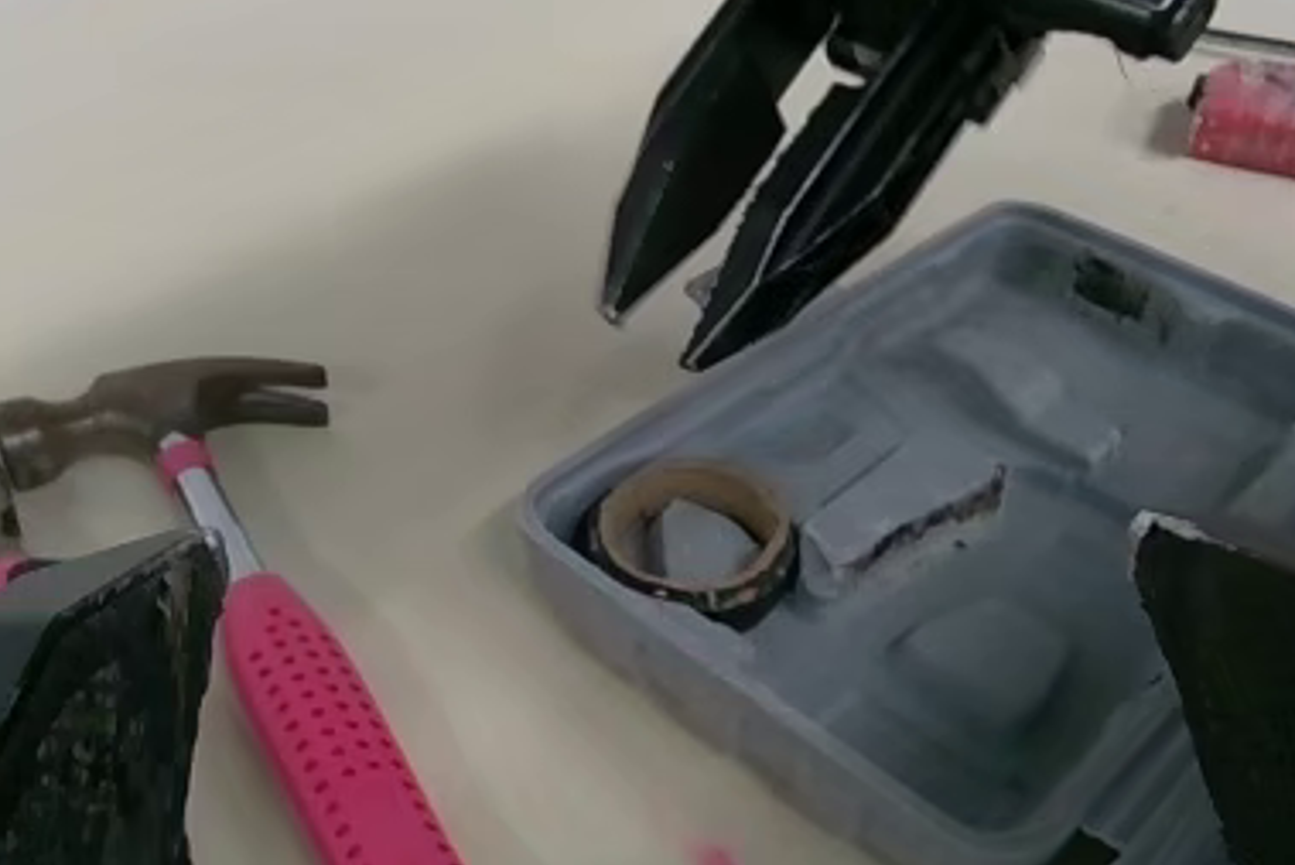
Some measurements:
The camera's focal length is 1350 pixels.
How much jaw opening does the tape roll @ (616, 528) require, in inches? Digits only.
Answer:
1.6
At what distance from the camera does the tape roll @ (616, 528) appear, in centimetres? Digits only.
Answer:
27.1
